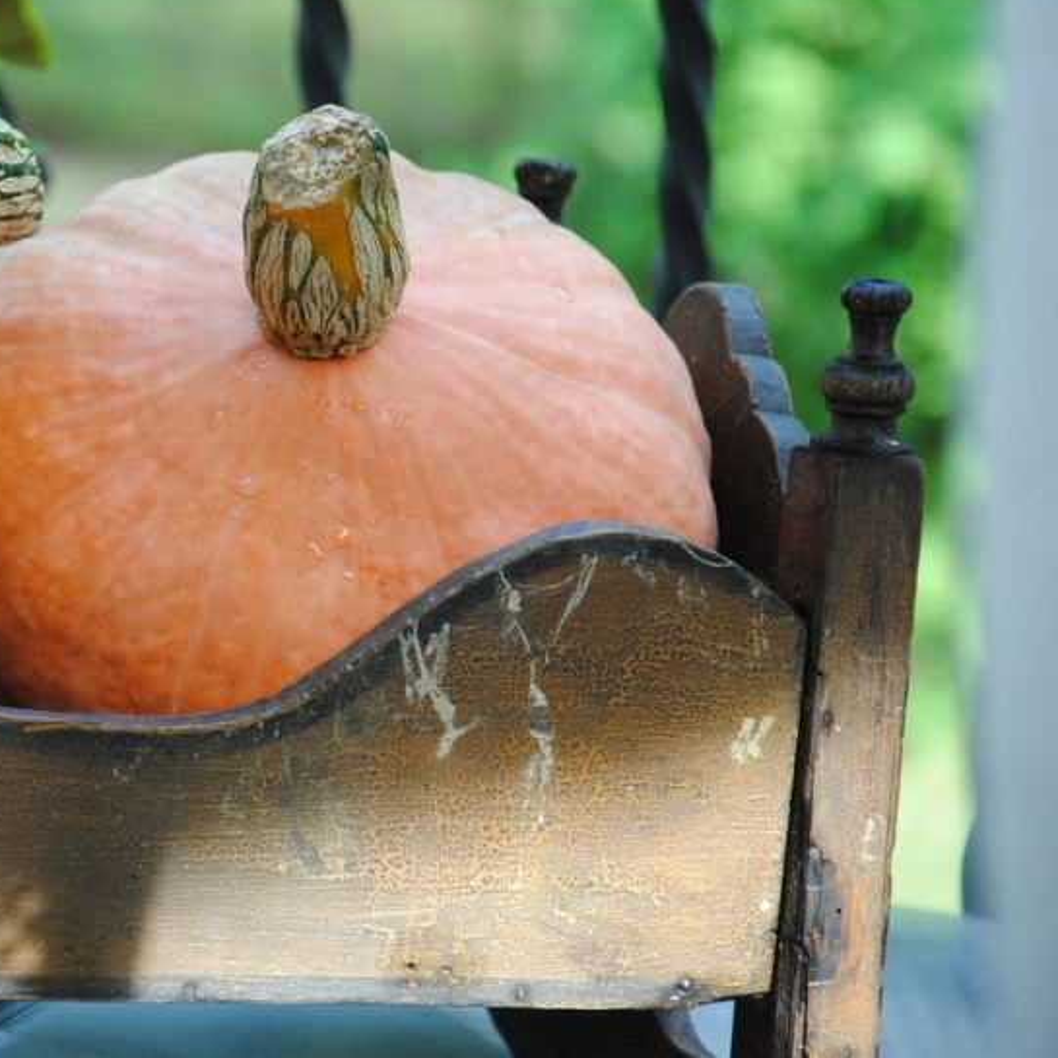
**Find the distance between the wooden side rail at 123,829 and the pumpkin at 276,424. Round it.**
16 cm

**3 cm of clearance, enough for the pumpkin stem at 325,235? Write 1 for yes and 0 for no.**
0

**The pumpkin stem at 325,235, length end to end? Round it.**
8 cm

**How far does the wooden side rail lie from the point of view of this shot? Round it.**
105 cm

**How far does the camera sit from the pumpkin at 276,424? Round it.**
113 cm

